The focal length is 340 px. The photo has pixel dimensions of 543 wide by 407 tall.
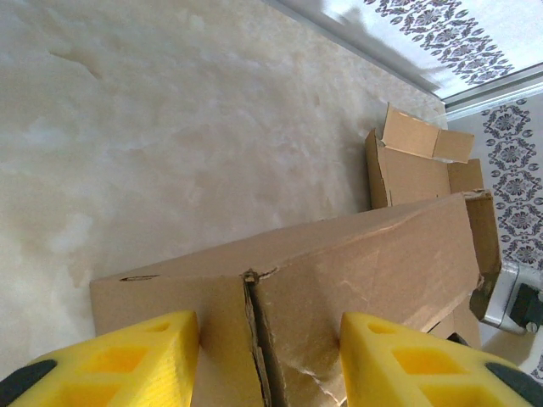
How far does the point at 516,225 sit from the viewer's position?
0.580 m

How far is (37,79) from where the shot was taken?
186 millimetres

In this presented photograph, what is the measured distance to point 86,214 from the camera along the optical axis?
0.633 feet

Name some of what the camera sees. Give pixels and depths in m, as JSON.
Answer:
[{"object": "upright cardboard wall", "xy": [365, 255], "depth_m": 0.114}]

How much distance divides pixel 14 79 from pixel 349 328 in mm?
208

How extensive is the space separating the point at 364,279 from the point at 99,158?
0.170m

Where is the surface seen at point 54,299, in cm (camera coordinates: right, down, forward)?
(-11.3, 5.0, 17.7)

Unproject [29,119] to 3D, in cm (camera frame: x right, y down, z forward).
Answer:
(-12.9, -4.7, 18.0)

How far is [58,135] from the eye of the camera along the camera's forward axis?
0.189 meters

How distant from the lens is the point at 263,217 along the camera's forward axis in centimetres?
28.1

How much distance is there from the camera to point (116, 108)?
0.697ft

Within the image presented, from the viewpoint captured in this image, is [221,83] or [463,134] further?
[463,134]

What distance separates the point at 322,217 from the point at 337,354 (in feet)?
0.786

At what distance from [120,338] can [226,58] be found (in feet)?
0.841

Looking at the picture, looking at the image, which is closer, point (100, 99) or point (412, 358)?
point (412, 358)

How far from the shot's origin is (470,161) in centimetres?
54.1

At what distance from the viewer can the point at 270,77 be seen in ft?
1.018

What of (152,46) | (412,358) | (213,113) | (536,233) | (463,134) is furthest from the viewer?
(536,233)
